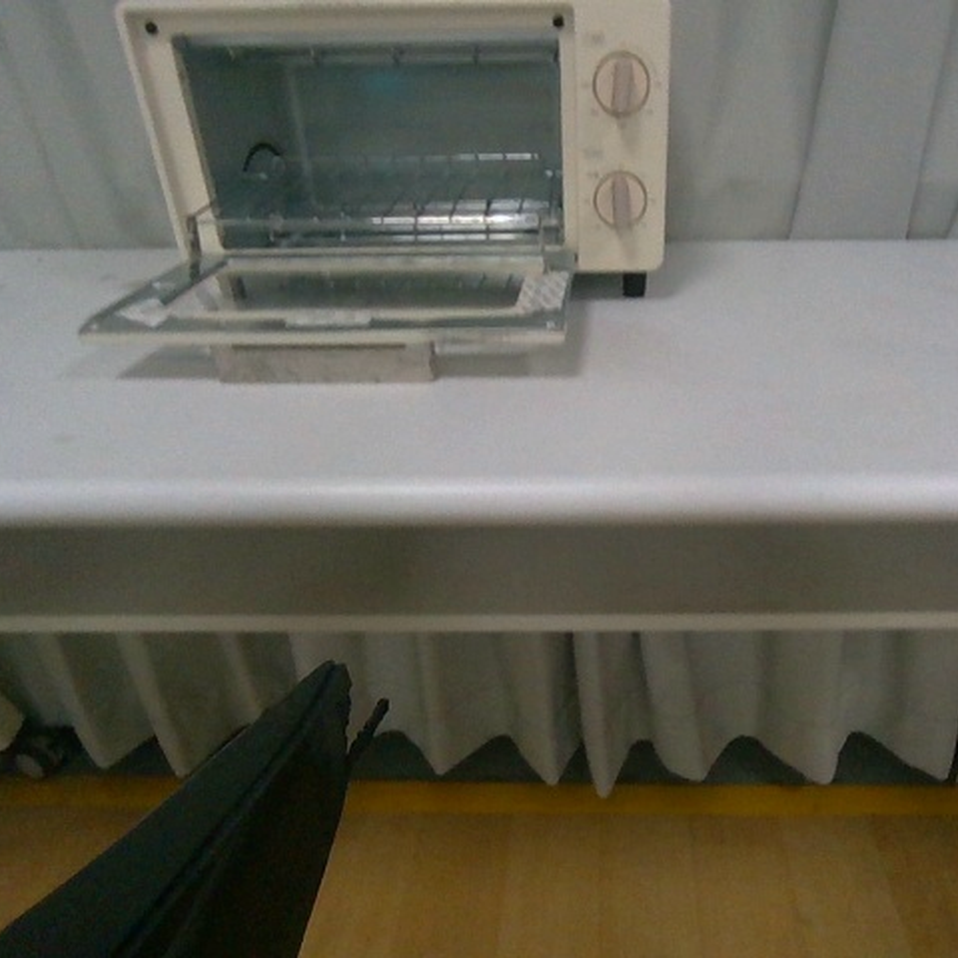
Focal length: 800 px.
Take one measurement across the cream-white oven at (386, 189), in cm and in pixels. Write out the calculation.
True size ≈ 36.3 cm
Opposite edges: (164, 189), (663, 189)
Size in pixels = 663 - 164 = 499 px
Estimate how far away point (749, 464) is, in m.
0.399
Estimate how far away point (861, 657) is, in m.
0.920
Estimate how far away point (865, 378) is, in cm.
49.2
